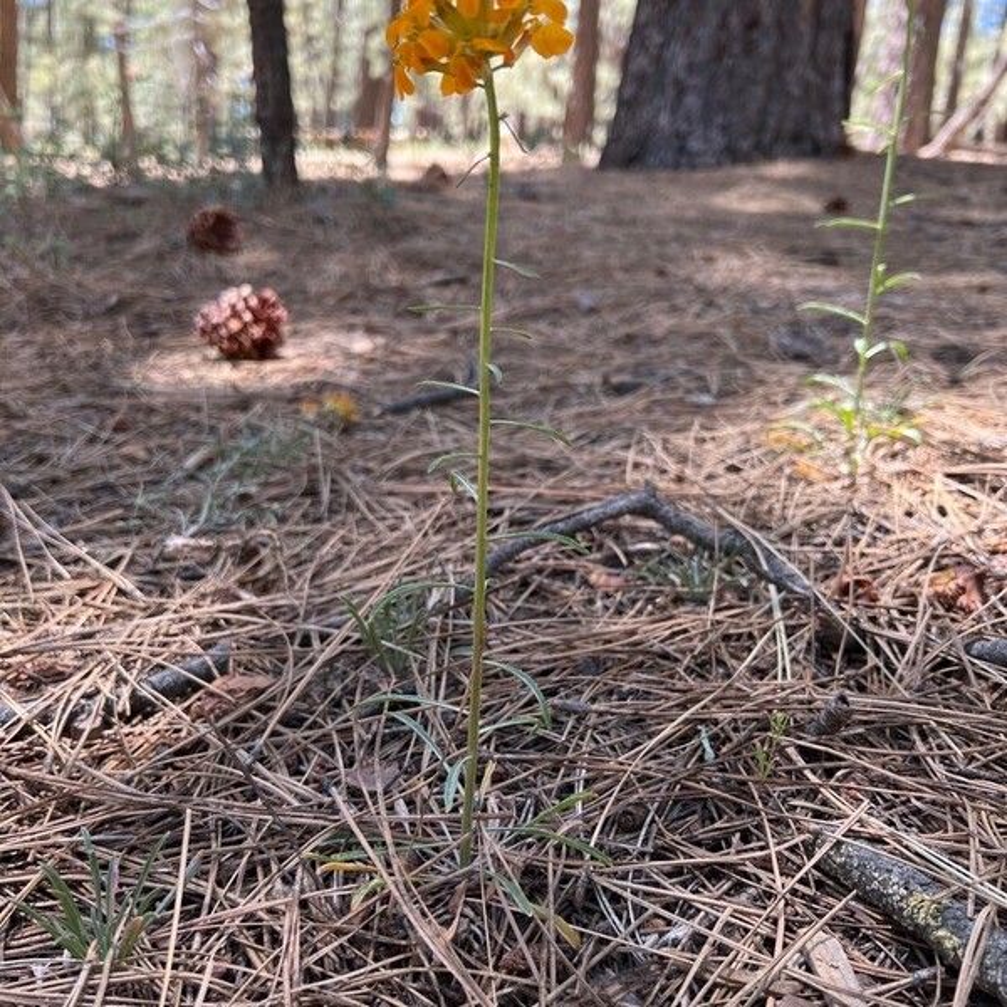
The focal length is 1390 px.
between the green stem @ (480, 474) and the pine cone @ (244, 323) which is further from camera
the pine cone
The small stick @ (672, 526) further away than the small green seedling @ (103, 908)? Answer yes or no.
yes
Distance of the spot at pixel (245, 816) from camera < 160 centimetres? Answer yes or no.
yes
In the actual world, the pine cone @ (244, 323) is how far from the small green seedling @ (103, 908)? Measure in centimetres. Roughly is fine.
72 centimetres
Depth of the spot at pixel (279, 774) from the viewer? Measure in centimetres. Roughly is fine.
67 centimetres
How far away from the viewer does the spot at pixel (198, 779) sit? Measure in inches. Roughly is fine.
26 inches
